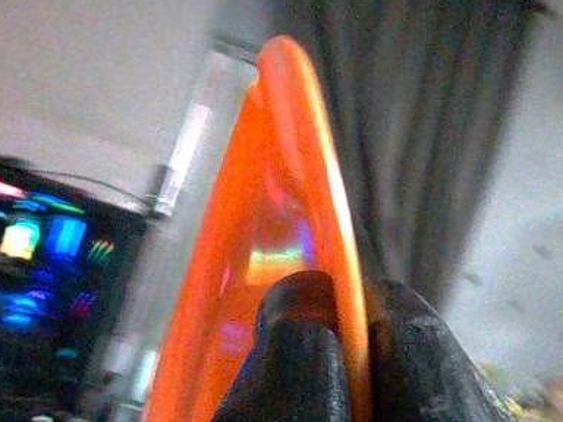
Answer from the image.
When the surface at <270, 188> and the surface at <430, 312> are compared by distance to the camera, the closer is the surface at <430, 312>.
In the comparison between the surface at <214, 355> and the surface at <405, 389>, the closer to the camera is the surface at <405, 389>.
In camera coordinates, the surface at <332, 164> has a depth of 8.9 cm.
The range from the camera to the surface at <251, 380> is 6.6 cm.
